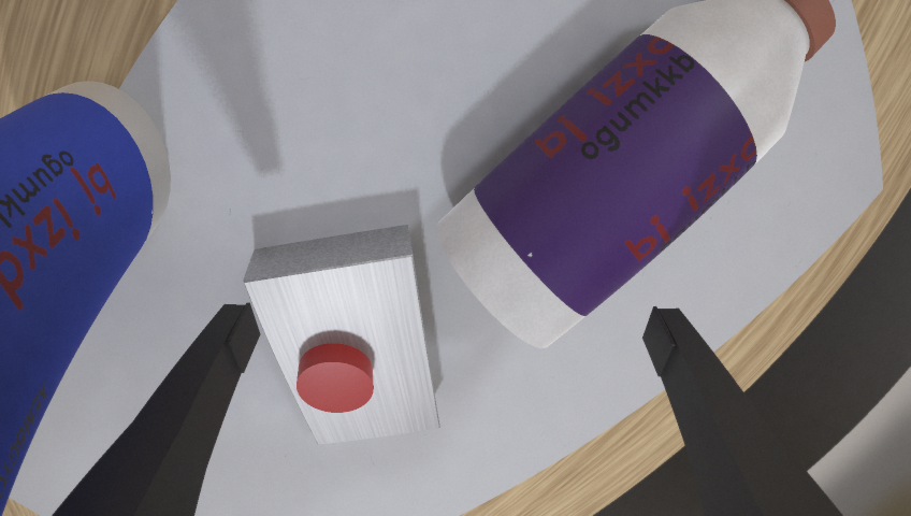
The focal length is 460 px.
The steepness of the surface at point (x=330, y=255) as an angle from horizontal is 90°.
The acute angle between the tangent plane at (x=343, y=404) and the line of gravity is 90°.
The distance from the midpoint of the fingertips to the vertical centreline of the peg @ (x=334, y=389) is 57 mm.
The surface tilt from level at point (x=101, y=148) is 90°.
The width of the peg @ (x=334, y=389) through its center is 27 mm.
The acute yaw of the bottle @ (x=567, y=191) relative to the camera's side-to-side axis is 44°.
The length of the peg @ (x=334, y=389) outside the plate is 9 mm.
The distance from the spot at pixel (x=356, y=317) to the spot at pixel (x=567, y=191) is 78 mm.
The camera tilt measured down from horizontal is 55°.
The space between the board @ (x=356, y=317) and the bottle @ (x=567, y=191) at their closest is 11 mm.
